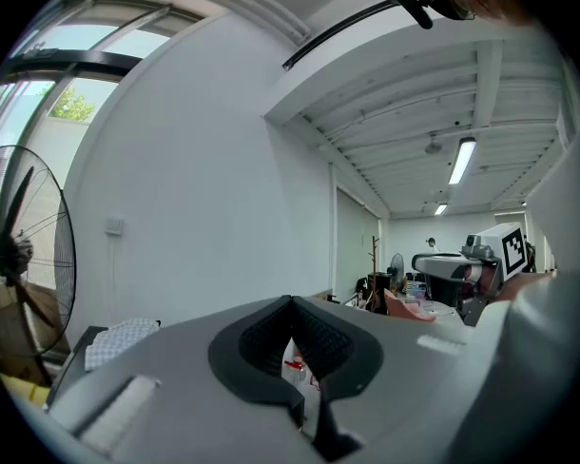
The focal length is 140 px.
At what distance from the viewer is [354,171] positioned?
7.222 feet

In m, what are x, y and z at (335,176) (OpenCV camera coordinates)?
(0.624, -0.769, 1.855)

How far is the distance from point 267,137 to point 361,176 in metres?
2.111

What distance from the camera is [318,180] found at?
1595 mm

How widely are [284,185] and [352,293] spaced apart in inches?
99.40

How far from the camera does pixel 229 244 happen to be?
0.871m

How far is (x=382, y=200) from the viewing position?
3580 mm

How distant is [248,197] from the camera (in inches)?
38.39

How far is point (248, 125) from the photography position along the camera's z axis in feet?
3.160

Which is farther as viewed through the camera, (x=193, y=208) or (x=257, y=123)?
(x=257, y=123)

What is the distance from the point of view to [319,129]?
1500 millimetres

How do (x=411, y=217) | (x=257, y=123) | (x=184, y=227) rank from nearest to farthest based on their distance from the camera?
(x=184, y=227) < (x=257, y=123) < (x=411, y=217)

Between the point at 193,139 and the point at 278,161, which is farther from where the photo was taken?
the point at 278,161

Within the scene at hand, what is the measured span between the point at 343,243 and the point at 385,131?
5.752 feet

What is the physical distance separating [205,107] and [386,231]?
5.643 meters

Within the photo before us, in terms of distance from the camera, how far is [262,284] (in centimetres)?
102.7

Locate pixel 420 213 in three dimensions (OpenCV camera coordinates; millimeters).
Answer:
(4582, -630, 3973)

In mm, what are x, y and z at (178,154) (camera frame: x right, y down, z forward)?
(-649, -447, 645)

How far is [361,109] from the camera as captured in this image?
3.626ft

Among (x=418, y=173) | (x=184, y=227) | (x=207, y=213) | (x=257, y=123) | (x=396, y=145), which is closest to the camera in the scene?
(x=184, y=227)

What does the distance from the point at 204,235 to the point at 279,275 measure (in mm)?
643

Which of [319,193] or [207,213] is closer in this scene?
[207,213]

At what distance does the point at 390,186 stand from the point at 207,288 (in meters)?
3.602
